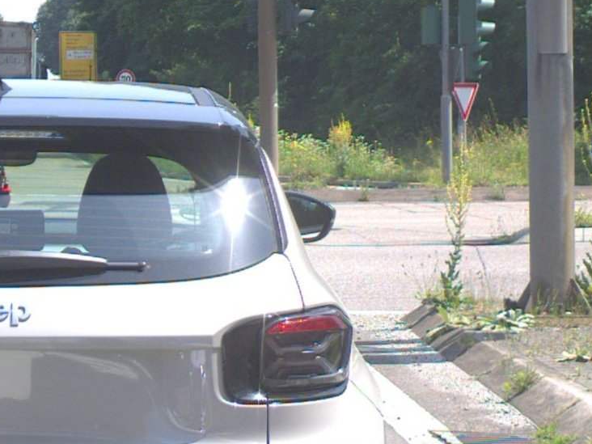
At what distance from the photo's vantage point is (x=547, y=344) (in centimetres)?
1564

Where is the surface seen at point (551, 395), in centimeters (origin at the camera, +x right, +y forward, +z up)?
(124, 1362, -84)

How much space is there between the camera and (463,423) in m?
13.1

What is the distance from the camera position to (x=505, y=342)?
1585cm

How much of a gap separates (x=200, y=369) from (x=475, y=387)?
907 centimetres

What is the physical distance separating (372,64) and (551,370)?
186ft

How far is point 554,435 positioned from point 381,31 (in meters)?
58.3

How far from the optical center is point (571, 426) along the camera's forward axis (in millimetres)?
12629

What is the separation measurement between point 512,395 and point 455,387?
533mm

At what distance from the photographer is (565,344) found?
15.4 meters

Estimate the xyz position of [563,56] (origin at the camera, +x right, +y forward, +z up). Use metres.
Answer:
(6.15, 64.50, 3.81)

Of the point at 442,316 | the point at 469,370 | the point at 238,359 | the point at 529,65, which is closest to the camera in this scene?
the point at 238,359

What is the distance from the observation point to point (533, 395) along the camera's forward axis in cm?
1370

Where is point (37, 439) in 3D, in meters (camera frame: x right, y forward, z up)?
(-0.52, 5.56, -0.43)

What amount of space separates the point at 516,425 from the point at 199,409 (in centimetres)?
752

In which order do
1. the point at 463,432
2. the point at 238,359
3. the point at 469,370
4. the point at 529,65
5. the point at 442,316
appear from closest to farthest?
the point at 238,359, the point at 463,432, the point at 469,370, the point at 442,316, the point at 529,65

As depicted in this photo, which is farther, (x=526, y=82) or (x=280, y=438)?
(x=526, y=82)

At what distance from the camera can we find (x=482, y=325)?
16498mm

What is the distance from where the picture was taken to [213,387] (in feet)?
18.4

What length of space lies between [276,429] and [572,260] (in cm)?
1903

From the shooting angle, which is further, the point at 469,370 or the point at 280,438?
the point at 469,370

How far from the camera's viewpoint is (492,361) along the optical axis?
15.4 metres
